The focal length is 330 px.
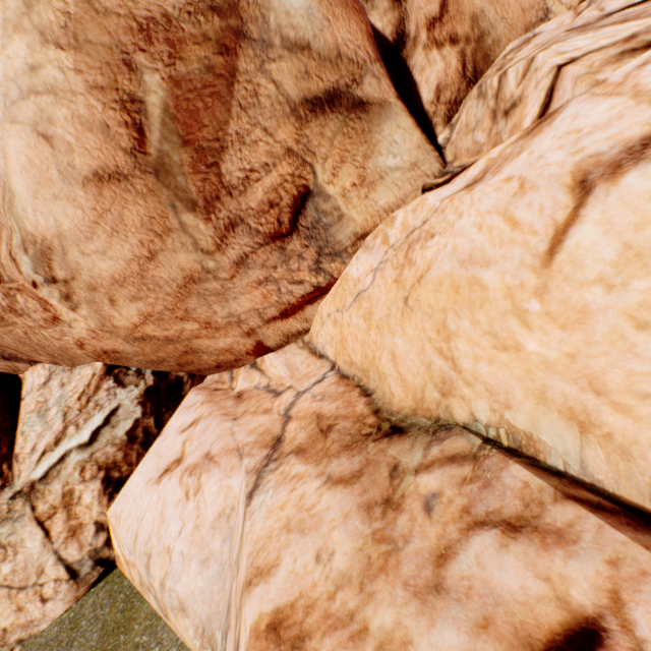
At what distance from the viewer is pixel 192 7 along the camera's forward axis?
16.8 ft

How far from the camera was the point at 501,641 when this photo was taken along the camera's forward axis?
171cm

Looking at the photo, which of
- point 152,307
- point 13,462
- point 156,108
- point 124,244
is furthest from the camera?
point 13,462

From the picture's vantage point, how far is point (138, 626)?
5.66 m

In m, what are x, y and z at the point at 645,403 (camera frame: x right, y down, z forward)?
(2.27, 0.55, 2.31)

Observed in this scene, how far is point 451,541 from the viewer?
2.31 metres

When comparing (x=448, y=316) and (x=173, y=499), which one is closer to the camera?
(x=448, y=316)

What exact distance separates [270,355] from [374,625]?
5735 mm

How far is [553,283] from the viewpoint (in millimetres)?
2877

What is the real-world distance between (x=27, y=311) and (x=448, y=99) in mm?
10024

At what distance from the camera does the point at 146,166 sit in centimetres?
483

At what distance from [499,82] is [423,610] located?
23.1 feet

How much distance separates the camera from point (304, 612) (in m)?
2.41

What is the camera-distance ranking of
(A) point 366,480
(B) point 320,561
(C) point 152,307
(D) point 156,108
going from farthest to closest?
(C) point 152,307 > (D) point 156,108 > (A) point 366,480 > (B) point 320,561

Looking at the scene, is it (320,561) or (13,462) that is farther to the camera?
(13,462)

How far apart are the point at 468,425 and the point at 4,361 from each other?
9468 mm

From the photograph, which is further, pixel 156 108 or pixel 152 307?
pixel 152 307

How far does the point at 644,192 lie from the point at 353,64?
5694mm

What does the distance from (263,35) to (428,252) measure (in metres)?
4.85

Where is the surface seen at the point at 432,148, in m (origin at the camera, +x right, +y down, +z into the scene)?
(2.19, -3.62, 6.64)

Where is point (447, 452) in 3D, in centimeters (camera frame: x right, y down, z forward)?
(117, 122, 312)

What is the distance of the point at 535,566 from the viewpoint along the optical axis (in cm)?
192

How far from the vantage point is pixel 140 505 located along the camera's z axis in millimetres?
6039
